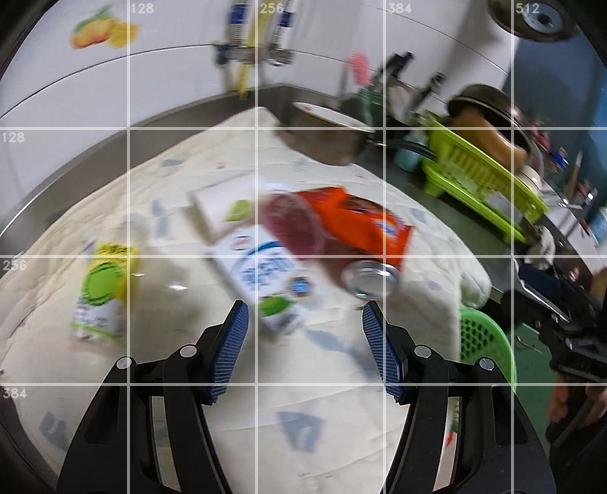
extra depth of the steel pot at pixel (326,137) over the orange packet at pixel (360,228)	21.3 centimetres
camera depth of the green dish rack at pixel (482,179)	42.8 centimetres
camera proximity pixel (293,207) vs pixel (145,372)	pixel (145,372)
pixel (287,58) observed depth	37.8 centimetres
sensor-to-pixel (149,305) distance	19.6 centimetres
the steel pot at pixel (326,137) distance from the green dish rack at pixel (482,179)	38.7 centimetres
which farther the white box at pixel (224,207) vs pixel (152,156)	pixel (152,156)
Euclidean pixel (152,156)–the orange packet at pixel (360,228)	30.5 centimetres
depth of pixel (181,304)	20.9 centimetres
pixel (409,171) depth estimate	58.5 centimetres
